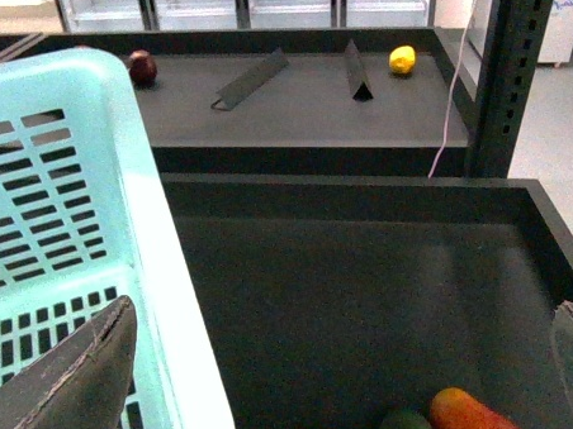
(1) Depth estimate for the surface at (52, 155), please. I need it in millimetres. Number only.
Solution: 343
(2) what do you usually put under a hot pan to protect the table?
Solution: a trivet or heat mat
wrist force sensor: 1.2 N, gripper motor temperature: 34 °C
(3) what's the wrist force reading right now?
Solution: 1.2 N
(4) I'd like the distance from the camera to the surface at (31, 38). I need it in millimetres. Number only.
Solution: 1588
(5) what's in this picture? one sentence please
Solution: a pale mint plastic basket with slotted sides stands at the left by some dark trays, with a few colourful rounded items and a black post with holes in it around them.
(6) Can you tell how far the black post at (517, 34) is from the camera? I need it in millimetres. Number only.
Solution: 666
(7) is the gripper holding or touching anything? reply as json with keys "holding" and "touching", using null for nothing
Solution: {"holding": null, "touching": null}
